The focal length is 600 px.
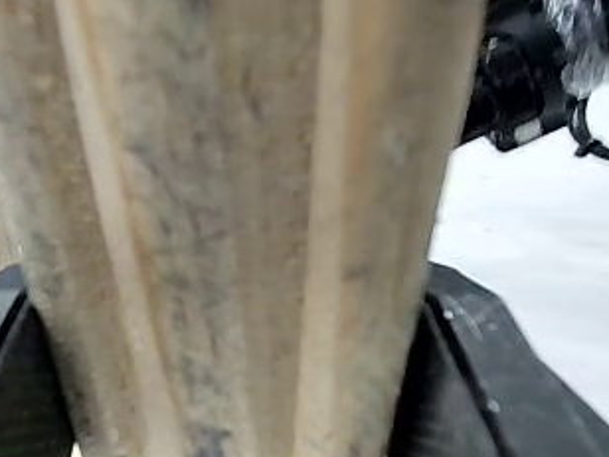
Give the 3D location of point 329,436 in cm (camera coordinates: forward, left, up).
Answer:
(7.3, -0.3, -2.5)

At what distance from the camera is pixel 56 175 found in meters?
0.059

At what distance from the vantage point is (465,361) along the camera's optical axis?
0.204ft

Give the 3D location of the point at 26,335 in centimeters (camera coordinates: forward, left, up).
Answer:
(6.4, 3.1, -1.2)

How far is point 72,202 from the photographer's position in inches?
2.39

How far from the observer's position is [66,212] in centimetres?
6.1

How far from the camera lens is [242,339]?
0.216ft

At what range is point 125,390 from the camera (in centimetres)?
7.2

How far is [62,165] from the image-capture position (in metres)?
0.059

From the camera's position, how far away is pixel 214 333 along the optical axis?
0.215 feet

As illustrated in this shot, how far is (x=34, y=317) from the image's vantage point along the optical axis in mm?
66

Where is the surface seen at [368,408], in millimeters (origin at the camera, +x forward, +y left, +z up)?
(72, -7, -21)
